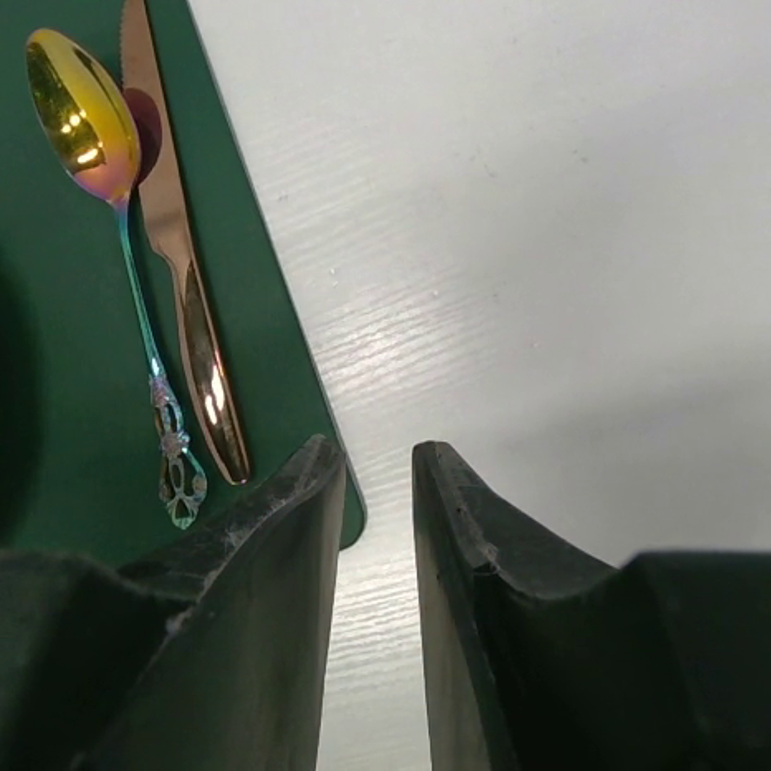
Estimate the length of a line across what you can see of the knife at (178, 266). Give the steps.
True span ≈ 20.2 cm
Opposite edges: (122, 14), (227, 479)
Span in pixels = √((227 − 122)² + (479 − 14)²) = 477 px
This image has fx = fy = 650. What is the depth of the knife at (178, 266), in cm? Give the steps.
Depth = focal length × true span / span in pixels = 650 × 20.2 / 477 = 27.5 cm
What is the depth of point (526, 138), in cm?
24.6
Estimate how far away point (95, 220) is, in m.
0.278
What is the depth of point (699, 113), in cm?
23.5
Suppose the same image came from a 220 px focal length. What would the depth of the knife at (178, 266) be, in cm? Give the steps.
Depth = focal length × true span / span in pixels = 220 × 20.2 / 477 = 9.3 cm
